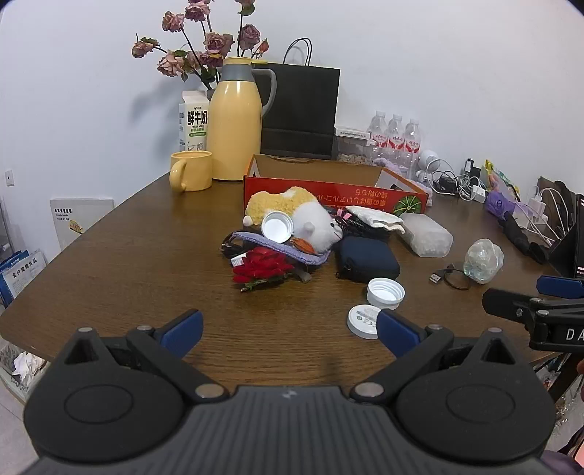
**Question:** Please verify whether the lens is less than 70 cm from the crumpled plastic ball at (483,259). (Y/N)
**Answer:** Y.

**Question:** Please verify whether the lens is less than 40 cm from the spot at (247,161). (Y/N)
**Answer:** N.

**Question:** Please verify whether the lens is less than 50 cm from the dark blue pouch at (367,259). (Y/N)
**Answer:** Y.

**Question:** Please verify whether the lens is less than 10 cm from the plush toy at (292,215). (Y/N)
**Answer:** N.

**Question:** Please verify whether the lens is less than 10 cm from the spot at (470,302). (Y/N)
**Answer:** N.

